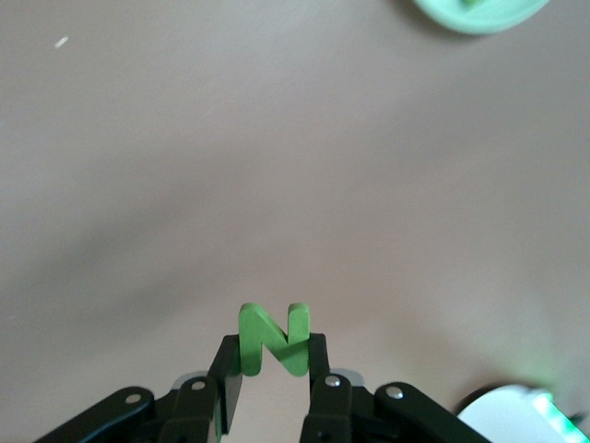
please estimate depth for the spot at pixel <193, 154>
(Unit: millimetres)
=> Close to 314mm.
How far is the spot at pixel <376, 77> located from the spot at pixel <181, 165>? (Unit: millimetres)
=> I'd say 196mm.
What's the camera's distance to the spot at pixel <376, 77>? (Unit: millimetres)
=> Roughly 331mm.
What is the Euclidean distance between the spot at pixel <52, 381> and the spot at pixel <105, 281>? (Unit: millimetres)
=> Roughly 122mm in a straight line.
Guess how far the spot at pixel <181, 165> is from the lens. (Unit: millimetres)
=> The spot at pixel <181, 165> sits about 315mm away.
